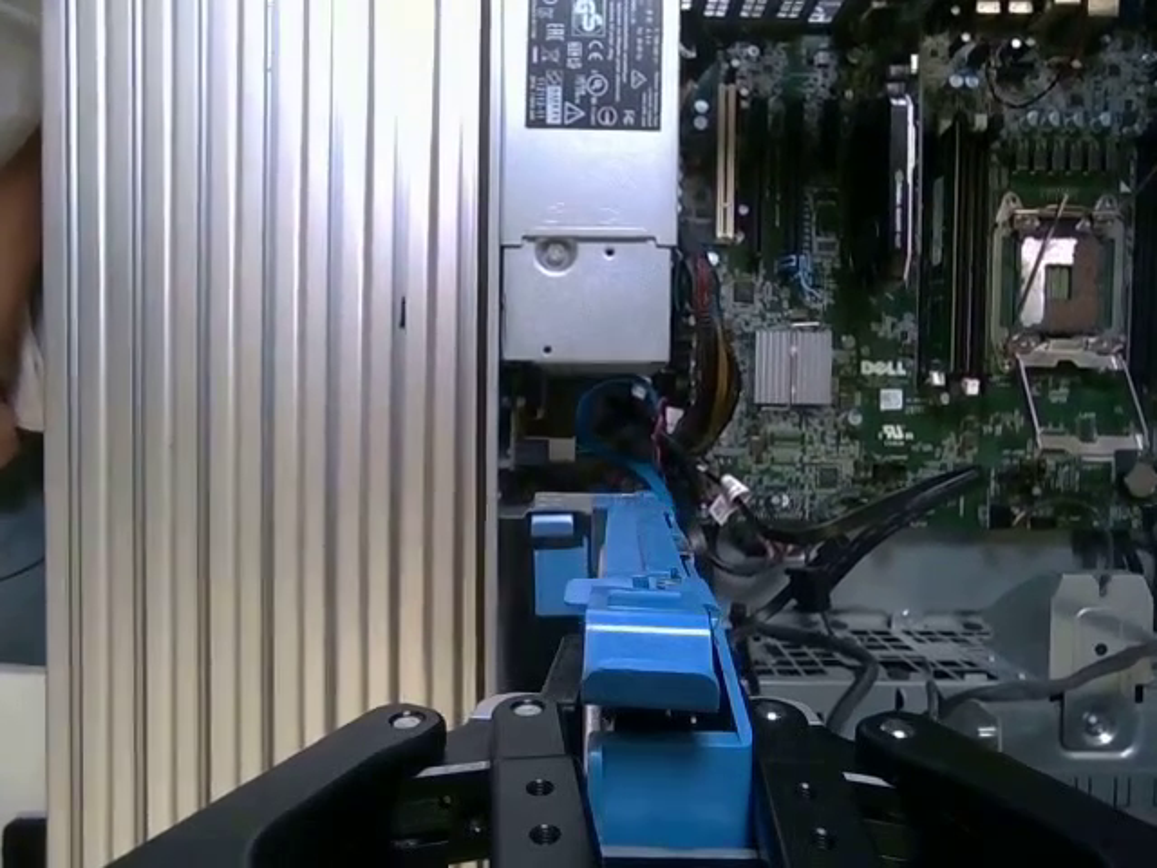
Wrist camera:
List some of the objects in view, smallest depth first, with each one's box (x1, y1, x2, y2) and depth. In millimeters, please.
black cable: [752, 467, 983, 620]; 242 mm
silver power supply: [501, 0, 680, 371]; 261 mm
black cable: [940, 640, 1157, 718]; 299 mm
black cable: [654, 420, 707, 510]; 335 mm
green motherboard: [712, 36, 1153, 530]; 410 mm
black cable: [698, 548, 774, 577]; 412 mm
black cable: [1014, 495, 1117, 570]; 413 mm
black cable: [1117, 533, 1146, 575]; 423 mm
corrugated metal panel: [45, 0, 494, 866]; 431 mm

